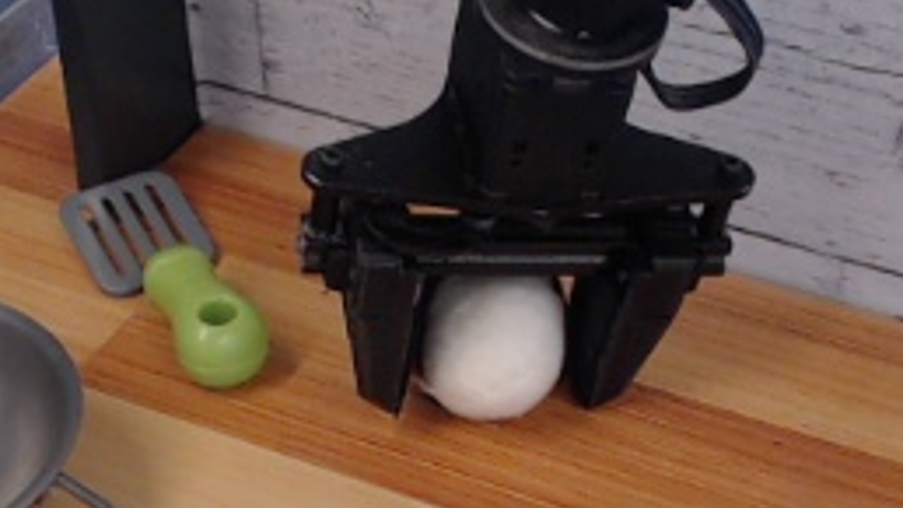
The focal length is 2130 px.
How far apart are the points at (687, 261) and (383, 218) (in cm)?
7.1
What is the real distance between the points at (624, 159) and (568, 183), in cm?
2.3
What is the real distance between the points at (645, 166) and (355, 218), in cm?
6.6
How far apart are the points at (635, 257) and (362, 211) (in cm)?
6.4
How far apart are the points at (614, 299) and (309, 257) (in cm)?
7.5
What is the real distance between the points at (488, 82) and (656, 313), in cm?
7.3
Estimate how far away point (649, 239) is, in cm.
48.7
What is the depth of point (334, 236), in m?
0.474
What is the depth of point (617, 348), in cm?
50.3
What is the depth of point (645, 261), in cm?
48.6
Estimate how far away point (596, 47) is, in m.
0.426
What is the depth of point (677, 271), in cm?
48.5
